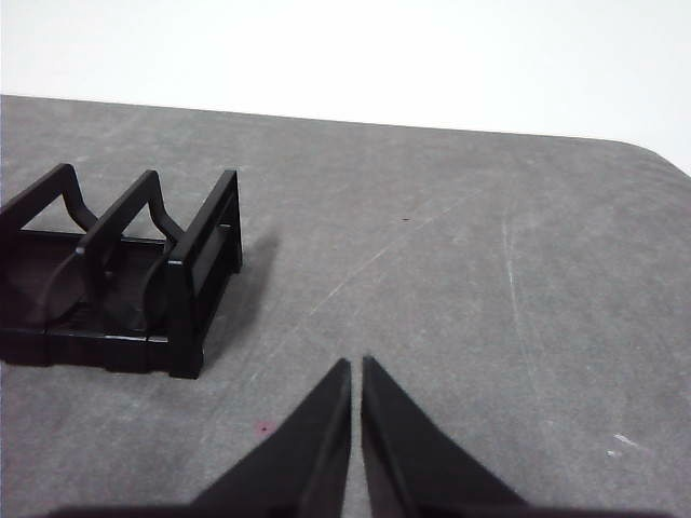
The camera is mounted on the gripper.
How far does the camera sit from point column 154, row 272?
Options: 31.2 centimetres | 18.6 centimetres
31.2 centimetres

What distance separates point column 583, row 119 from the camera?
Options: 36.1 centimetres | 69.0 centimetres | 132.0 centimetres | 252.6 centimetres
69.0 centimetres

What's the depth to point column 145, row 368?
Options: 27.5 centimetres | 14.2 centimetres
27.5 centimetres

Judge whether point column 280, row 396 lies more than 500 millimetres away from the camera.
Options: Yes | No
No

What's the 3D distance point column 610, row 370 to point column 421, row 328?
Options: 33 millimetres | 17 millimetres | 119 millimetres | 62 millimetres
119 millimetres

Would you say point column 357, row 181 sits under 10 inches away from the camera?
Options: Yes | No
No

